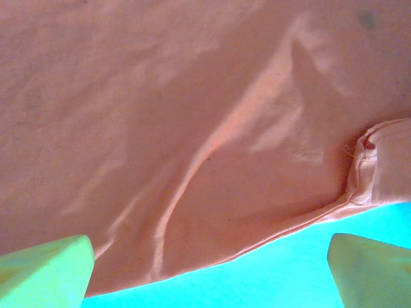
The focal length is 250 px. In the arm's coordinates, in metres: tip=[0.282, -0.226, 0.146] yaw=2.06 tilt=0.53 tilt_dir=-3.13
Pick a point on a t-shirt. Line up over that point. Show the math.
T-shirt: at (192, 103)
Spot straight below the gripper: (171, 198)
Error right in the image ~ 0.020 m
Error up in the image ~ 0.082 m
Image right, in the arm's axes = (cos(yaw), sin(yaw)) = (cos(2.06), sin(2.06)) = (-0.470, 0.883)
Image up, in the arm's axes = (-sin(yaw), cos(yaw)) = (-0.883, -0.470)
Move = error right * image right + error up * image up = 0.020 * (-0.470, 0.883) + 0.082 * (-0.883, -0.470) = (-0.082, -0.021) m
Target = tip + move = (0.282, -0.226) + (-0.082, -0.021) = (0.200, -0.247) m
Distance to move = sqrt((-0.082)**2 + (-0.021)**2) = 0.085 m
Lined up before moving (within 0.02 m)? 0.085 >= 0.02, so no
